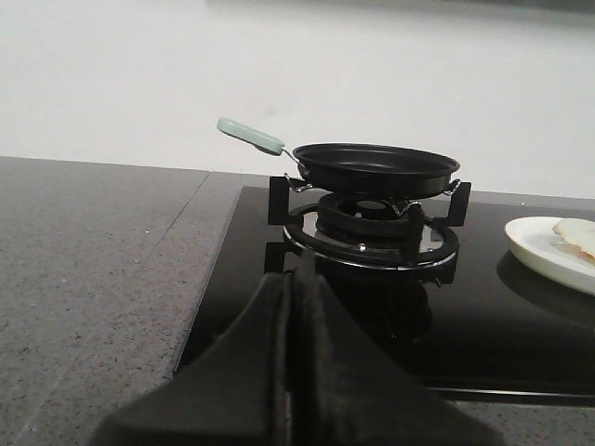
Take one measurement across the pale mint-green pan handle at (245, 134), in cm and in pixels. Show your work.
Physical span: about 6.2 cm
Opposite edges: (218, 123), (282, 150)
Span in the image = sqrt((282 - 218)^2 + (150 - 123)^2) = 69 px
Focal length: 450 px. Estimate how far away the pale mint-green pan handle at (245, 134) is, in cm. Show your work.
Depth = focal length * physical span / span in the image = 450 * 6.2 / 69 = 40.4 cm
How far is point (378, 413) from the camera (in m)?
0.060
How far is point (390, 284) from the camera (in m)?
0.377
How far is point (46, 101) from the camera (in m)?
0.689
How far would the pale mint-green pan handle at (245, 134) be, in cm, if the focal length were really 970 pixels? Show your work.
Depth = focal length * physical span / span in the image = 970 * 6.2 / 69 = 87.2 cm
